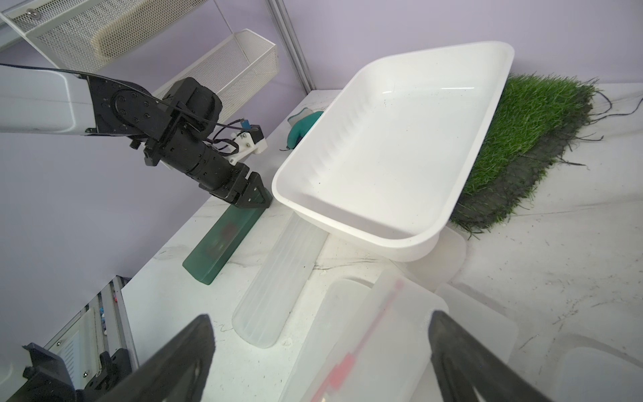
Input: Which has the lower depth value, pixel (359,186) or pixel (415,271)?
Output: pixel (415,271)
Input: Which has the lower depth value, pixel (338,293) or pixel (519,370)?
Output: pixel (519,370)
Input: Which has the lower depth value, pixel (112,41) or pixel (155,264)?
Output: pixel (112,41)
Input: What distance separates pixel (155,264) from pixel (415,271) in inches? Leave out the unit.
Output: 20.9
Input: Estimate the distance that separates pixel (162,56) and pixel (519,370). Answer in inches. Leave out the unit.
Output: 28.0
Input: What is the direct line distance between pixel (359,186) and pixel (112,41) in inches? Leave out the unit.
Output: 16.7
